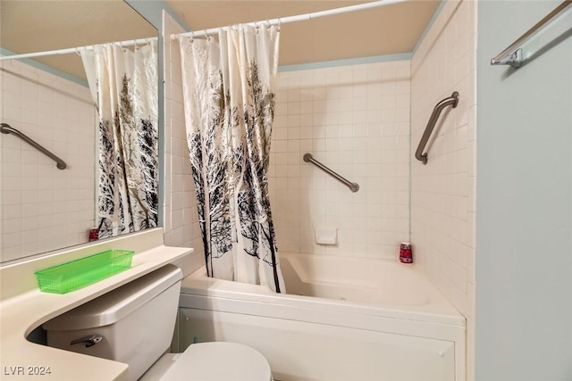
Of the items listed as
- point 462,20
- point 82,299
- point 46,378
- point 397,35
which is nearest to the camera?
point 46,378

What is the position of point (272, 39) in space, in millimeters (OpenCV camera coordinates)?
(-74, -803, 1188)

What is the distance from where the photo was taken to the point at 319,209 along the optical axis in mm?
1883

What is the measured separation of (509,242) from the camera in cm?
72

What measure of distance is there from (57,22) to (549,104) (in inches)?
60.7

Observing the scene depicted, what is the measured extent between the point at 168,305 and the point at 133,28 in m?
1.27

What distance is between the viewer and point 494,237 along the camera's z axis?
794mm

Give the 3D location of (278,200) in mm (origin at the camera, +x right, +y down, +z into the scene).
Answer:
(-67, 86, 1959)

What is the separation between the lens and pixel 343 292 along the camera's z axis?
5.62 ft

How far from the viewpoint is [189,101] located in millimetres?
1251

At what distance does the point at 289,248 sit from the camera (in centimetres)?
193

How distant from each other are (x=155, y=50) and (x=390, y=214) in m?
1.85

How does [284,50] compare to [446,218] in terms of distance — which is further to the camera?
[284,50]

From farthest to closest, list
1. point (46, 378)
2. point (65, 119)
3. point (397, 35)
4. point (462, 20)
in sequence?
point (397, 35), point (462, 20), point (65, 119), point (46, 378)

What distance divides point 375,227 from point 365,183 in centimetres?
36

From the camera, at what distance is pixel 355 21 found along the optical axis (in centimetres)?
133

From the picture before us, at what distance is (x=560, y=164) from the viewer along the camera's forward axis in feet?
1.78

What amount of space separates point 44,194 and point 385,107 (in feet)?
6.47

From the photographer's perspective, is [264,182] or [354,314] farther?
[264,182]

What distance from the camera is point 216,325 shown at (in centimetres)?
114

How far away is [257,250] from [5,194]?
94 centimetres

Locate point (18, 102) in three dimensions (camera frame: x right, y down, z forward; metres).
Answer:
(-0.78, -0.26, 0.65)
